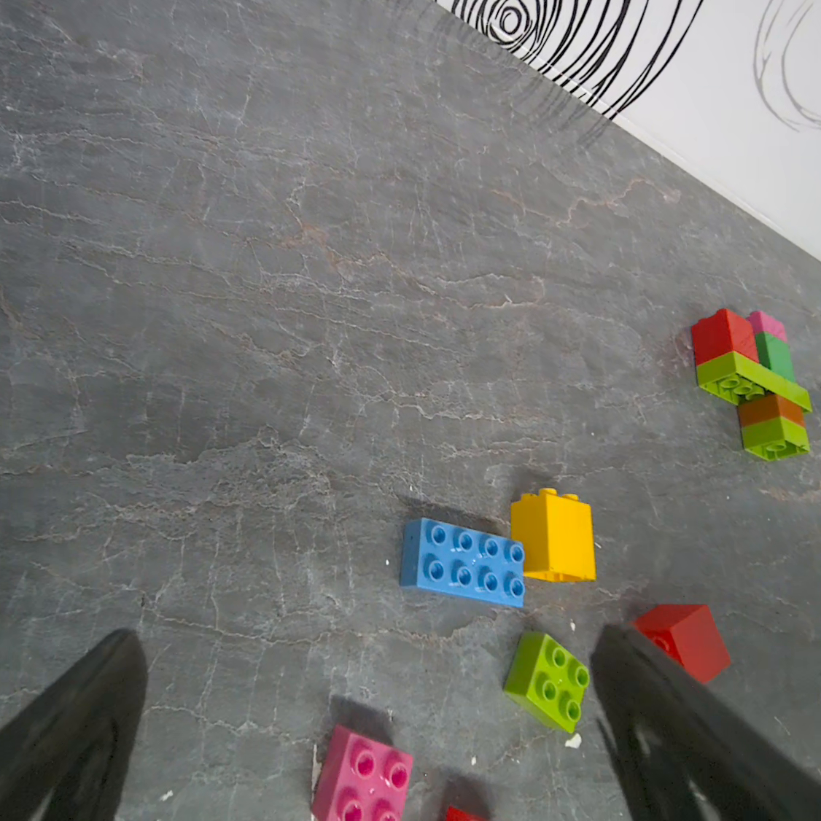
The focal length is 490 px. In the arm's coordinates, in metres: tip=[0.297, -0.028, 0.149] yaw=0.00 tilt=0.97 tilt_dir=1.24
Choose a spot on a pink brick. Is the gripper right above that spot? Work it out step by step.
Pink brick: at (364, 779)
Going straight down, the gripper lands at: (228, 643)
Gap right in the image: about 0.056 m
Gap up in the image: about -0.048 m
Image right, in the arm's axes = (cos(yaw), sin(yaw)) = (cos(0.00), sin(0.00)) = (1.000, 0.000)
Image up, in the arm's axes = (-sin(yaw), cos(yaw)) = (0.000, 1.000)
Move = gap right * image right + gap up * image up = 0.056 * (1.000, 0.000) + (-0.048) * (0.000, 1.000) = (0.056, -0.048) m
New position = tip + move = (0.297, -0.028) + (0.056, -0.048) = (0.353, -0.076) m
Length of the move = sqrt(0.056^2 + (-0.048)^2) = 0.074 m
Lined up (within 0.02 m)? 0.074 >= 0.02, so no
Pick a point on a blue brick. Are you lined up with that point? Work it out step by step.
Blue brick: at (456, 561)
Going straight down, the gripper lands at: (228, 643)
Gap right in the image: about 0.107 m
Gap up in the image: about 0.034 m
Image right, in the arm's axes = (cos(yaw), sin(yaw)) = (cos(0.00), sin(0.00)) = (1.000, 0.000)
Image up, in the arm's axes = (-sin(yaw), cos(yaw)) = (0.000, 1.000)
Move = gap right * image right + gap up * image up = 0.107 * (1.000, 0.000) + 0.034 * (0.000, 1.000) = (0.107, 0.034) m
New position = tip + move = (0.297, -0.028) + (0.107, 0.034) = (0.404, 0.006) m
Length of the move = sqrt(0.107^2 + 0.034^2) = 0.112 m
Lined up (within 0.02 m)? 0.112 >= 0.02, so no
